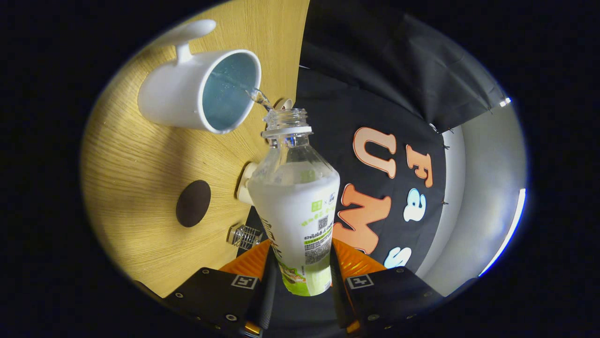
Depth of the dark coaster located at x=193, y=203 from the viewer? Roughly 19.7 cm.
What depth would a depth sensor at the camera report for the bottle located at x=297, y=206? The bottle located at x=297, y=206 sits about 7.6 cm away.
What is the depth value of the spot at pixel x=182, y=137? 13.7 cm or so.
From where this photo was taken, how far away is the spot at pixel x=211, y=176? Maybe 24.1 cm.
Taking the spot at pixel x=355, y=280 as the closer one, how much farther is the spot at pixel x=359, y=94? That's about 71.0 cm.
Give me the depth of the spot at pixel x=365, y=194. 65.3 cm or so.
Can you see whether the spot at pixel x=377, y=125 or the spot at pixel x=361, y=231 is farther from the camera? The spot at pixel x=377, y=125 is further away.
